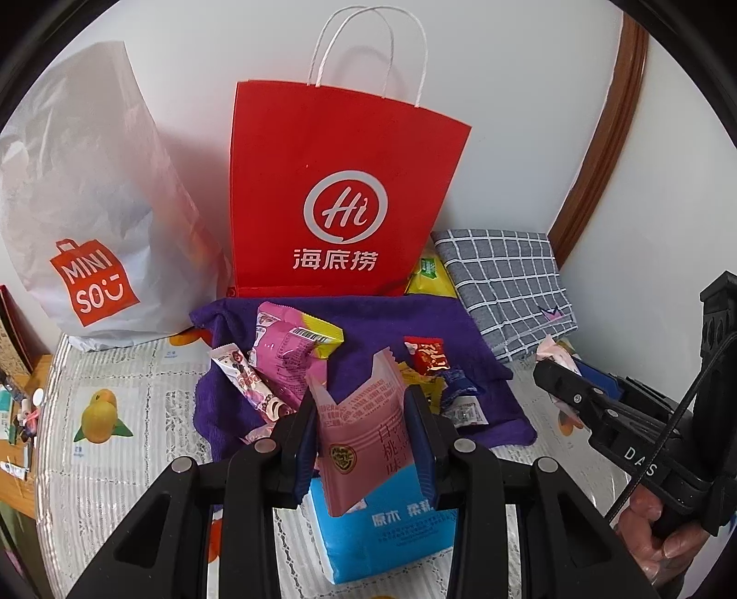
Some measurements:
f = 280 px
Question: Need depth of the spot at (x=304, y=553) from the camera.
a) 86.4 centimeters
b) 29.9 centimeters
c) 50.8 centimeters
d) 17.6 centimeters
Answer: d)

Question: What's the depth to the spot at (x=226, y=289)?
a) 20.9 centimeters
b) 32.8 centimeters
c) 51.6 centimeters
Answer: b)

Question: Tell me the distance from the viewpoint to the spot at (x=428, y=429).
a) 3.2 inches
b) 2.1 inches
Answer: a)

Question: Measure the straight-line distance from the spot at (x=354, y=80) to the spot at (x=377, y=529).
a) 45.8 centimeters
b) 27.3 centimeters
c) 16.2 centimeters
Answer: a)

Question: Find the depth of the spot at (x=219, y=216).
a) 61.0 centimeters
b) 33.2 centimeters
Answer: b)

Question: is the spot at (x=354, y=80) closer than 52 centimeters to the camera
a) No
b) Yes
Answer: b)

